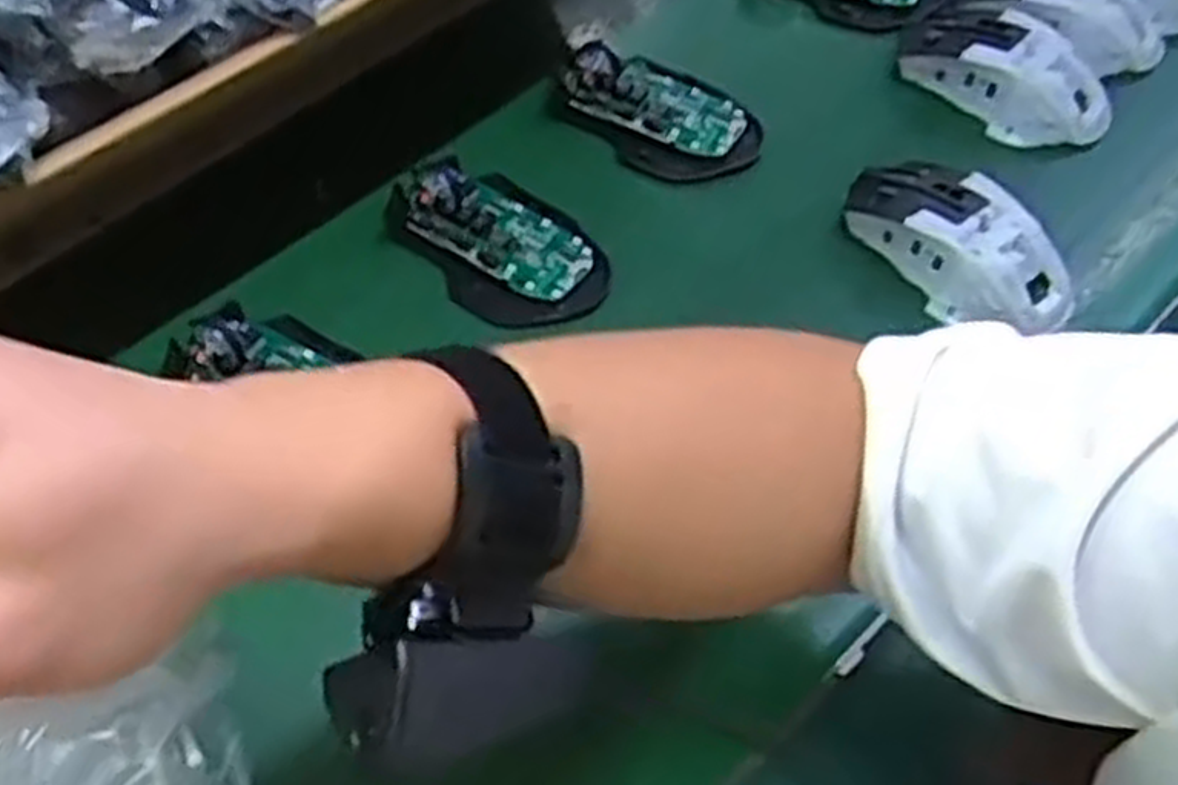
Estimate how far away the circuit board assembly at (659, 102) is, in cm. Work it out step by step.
Edges: (557, 78), (758, 161)
Real size ~ 11.5 cm
Size in the image = sqrt((758 - 557)**2 + (161 - 78)**2) = 217 px
Focal length ~ 1210 px
Distance from the camera = focal length * real size / size in the image = 1210 * 11.5 / 217 = 64.1 cm
